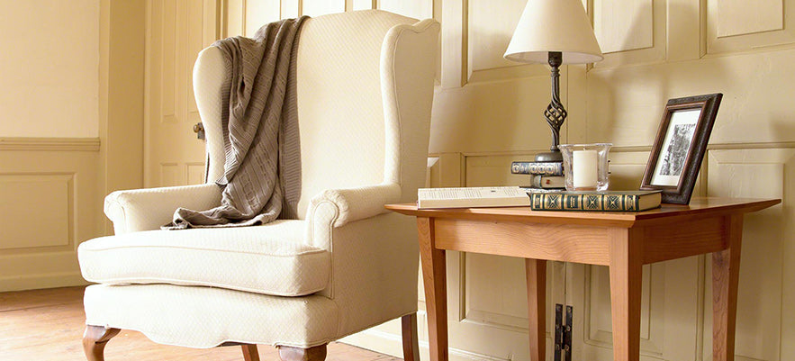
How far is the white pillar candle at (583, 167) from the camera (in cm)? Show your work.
Edge pixels: (585, 149), (585, 190)
True size ~ 7.7 cm
Apparent size = 190 - 149 = 41 px
Focal length ~ 720 px
Depth = focal length * true size / apparent size = 720 * 7.7 / 41 = 135.2 cm
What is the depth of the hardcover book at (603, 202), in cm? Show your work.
Edge pixels: (529, 201), (662, 201)
True size ~ 22.2 cm
Apparent size = 662 - 529 = 133 px
Depth = focal length * true size / apparent size = 720 * 22.2 / 133 = 120.2 cm
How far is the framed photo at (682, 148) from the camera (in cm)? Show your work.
Edge pixels: (696, 95), (662, 202)
True size ~ 22.5 cm
Apparent size = sqrt((696 - 662)**2 + (202 - 95)**2) = 112 px
Depth = focal length * true size / apparent size = 720 * 22.5 / 112 = 144.6 cm
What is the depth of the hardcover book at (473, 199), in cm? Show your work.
Edge pixels: (417, 199), (529, 196)
True size ~ 21.8 cm
Apparent size = sqrt((529 - 417)**2 + (199 - 196)**2) = 112 px
Depth = focal length * true size / apparent size = 720 * 21.8 / 112 = 140.1 cm
